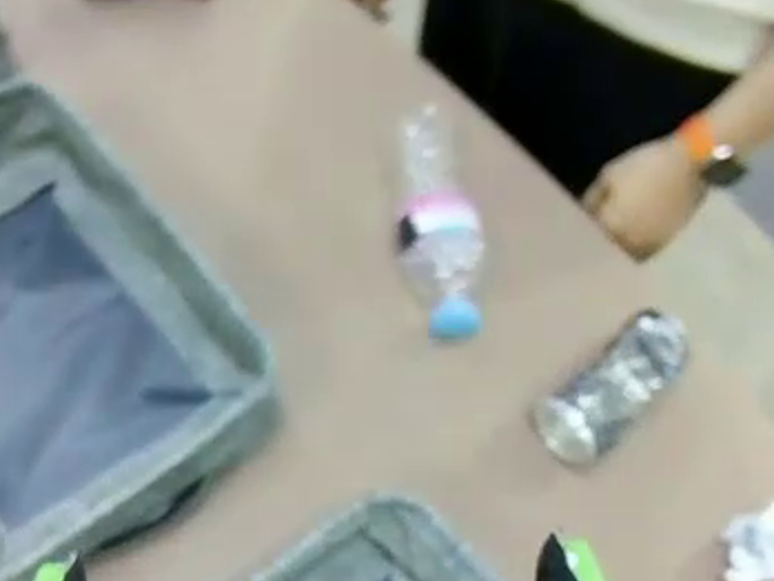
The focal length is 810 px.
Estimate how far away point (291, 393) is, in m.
0.522
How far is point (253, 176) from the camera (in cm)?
59.1
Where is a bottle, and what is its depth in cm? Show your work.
Location: (440, 229)
Edge pixels: (400, 223), (480, 223)
Apparent size = 480 - 400 = 80 px
Real size ~ 5.4 cm
Distance from the camera = focal length * real size / apparent size = 810 * 5.4 / 80 = 54.7 cm
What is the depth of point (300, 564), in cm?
42.1
